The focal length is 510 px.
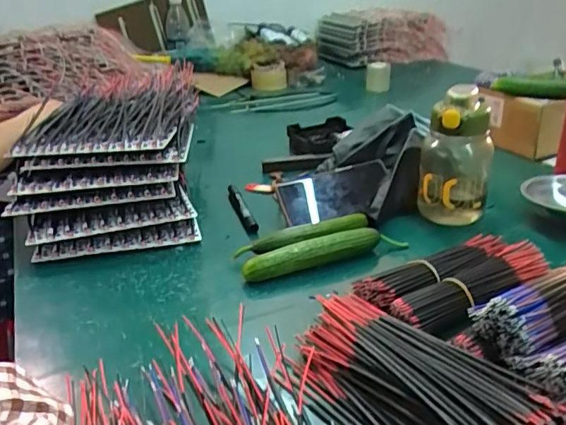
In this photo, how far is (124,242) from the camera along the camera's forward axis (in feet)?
2.027

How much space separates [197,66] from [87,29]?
277 mm

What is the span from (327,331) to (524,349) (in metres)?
0.155

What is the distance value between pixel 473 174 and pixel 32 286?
53.4 centimetres

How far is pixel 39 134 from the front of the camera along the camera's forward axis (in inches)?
26.39

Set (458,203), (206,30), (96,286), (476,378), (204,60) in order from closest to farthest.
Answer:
(476,378)
(96,286)
(458,203)
(204,60)
(206,30)

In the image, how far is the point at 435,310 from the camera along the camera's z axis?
0.468 metres

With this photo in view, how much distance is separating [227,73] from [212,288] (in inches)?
38.66

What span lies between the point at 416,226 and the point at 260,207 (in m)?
0.231

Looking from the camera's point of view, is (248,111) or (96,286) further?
(248,111)

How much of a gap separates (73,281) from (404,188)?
436 mm

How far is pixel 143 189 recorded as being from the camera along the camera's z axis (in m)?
0.615

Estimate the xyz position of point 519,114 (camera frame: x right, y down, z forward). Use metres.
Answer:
(0.413, -0.171, 0.884)

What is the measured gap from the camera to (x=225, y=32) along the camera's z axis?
4.834ft

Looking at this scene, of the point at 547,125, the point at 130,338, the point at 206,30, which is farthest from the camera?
the point at 206,30

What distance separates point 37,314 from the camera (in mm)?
505

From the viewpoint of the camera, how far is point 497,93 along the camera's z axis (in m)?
0.896

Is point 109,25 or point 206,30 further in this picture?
point 206,30

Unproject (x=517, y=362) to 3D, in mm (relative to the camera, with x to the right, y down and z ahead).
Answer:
(183, 117, 394)

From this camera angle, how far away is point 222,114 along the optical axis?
1.183m

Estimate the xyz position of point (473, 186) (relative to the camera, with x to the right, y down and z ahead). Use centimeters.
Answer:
(24.1, -3.3, 63.8)

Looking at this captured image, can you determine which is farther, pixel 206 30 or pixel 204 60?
pixel 206 30

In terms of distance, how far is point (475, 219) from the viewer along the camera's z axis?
673 millimetres
